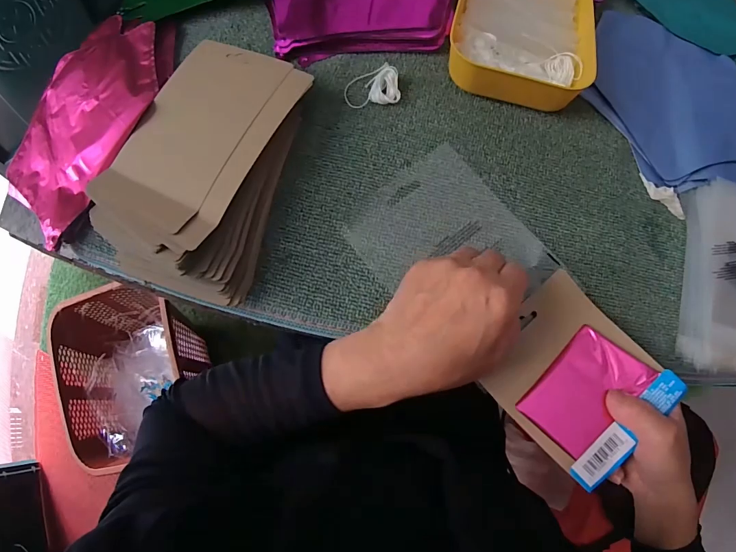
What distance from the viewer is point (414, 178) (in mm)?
353

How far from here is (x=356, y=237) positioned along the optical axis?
34.5 cm

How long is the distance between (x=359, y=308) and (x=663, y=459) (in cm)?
26.3

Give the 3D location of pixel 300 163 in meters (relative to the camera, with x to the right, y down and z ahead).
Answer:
(-0.062, -0.095, 0.357)

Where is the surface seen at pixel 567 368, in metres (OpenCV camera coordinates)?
(0.148, 0.074, 0.291)

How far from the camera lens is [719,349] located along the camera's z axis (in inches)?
11.63

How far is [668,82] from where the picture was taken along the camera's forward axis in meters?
0.358

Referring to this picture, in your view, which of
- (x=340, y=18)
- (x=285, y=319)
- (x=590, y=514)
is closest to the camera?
(x=285, y=319)

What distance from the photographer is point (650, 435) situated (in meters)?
0.241

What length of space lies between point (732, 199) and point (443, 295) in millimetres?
346

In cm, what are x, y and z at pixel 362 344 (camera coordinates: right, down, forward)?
(-0.4, 4.3, 26.6)

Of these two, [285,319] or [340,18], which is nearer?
[285,319]

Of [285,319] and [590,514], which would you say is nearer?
[285,319]

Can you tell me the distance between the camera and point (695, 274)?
1.041 ft

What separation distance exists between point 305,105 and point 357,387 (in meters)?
0.252

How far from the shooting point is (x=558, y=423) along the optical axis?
278 millimetres

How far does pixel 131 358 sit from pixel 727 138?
51.90 inches

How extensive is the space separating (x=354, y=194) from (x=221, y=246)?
119 mm

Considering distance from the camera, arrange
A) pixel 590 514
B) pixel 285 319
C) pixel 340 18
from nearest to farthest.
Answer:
pixel 285 319 < pixel 340 18 < pixel 590 514

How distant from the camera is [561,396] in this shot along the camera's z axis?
0.284 m

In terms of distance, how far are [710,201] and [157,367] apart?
115.9cm

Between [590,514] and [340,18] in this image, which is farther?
[590,514]

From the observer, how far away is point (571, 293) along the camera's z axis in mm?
312
